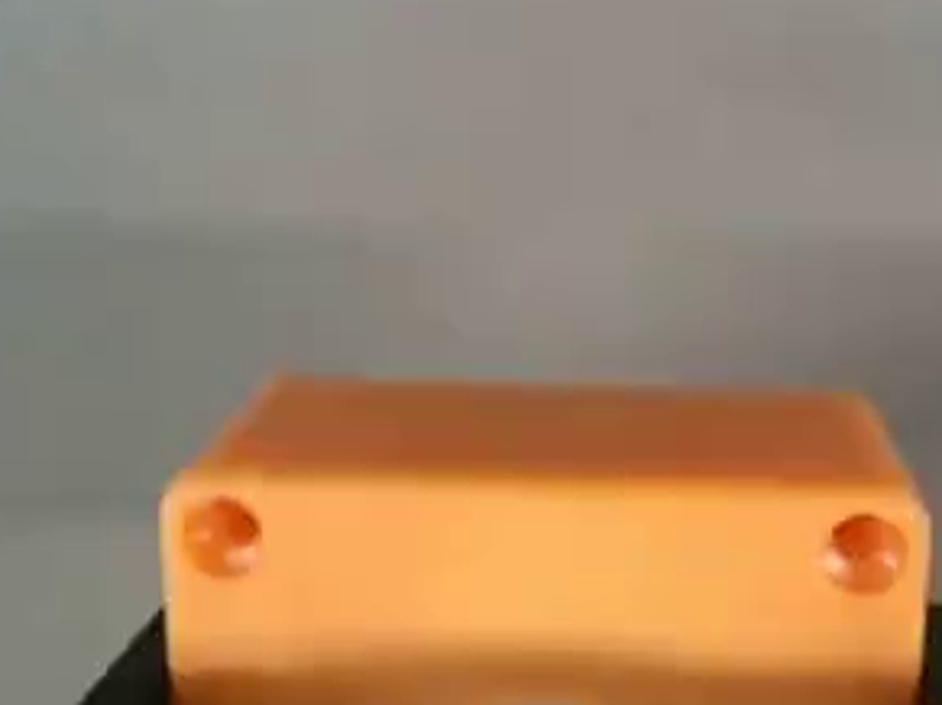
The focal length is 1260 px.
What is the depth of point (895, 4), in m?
0.31
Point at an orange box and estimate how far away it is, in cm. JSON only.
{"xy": [406, 564], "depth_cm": 12.4}
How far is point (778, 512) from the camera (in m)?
0.12
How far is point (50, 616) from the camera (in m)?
0.34
